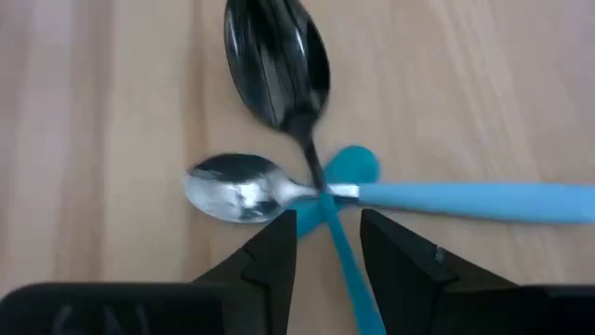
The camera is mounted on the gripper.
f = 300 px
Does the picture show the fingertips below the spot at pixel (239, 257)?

No.

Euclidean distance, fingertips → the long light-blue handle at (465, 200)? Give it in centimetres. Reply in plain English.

From the end effector fingertips to the long light-blue handle at (465, 200) it is 5.5 centimetres.

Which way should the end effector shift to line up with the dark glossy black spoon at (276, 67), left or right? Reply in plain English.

Compared with the jaws, the dark glossy black spoon at (276, 67) is off to the left.

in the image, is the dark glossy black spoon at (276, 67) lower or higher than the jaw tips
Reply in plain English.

The dark glossy black spoon at (276, 67) is higher in the image.

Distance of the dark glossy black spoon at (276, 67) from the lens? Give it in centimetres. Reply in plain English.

The z-distance from the camera to the dark glossy black spoon at (276, 67) is 12.1 centimetres.

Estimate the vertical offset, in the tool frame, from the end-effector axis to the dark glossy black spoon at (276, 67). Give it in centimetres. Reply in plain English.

The up/down offset of the dark glossy black spoon at (276, 67) from the tool axis, in gripper coordinates, is 5.1 centimetres up.

